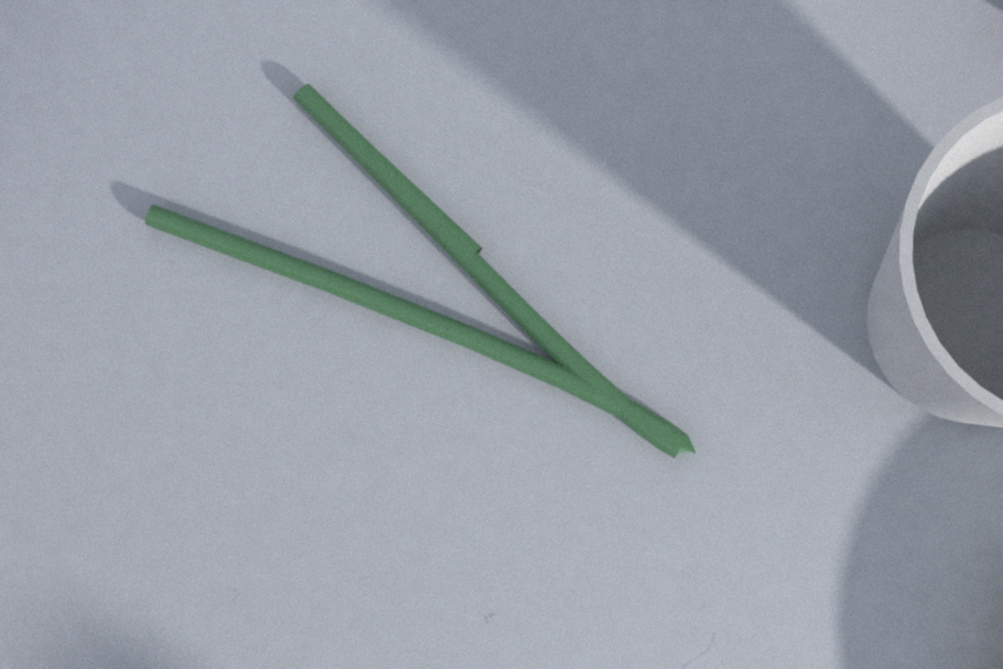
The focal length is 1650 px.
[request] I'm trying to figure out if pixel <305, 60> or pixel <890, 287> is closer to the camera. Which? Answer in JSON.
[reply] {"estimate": "pixel <890, 287>"}
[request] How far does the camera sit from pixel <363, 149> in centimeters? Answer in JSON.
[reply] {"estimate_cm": 46.7}
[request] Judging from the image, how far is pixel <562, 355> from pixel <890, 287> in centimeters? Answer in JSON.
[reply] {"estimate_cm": 9.9}
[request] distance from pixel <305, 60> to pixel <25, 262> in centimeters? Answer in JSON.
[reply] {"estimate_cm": 9.9}
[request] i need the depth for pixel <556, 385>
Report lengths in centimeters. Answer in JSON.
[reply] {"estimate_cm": 45.8}
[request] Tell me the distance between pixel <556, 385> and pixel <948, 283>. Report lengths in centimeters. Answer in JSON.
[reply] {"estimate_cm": 11.4}
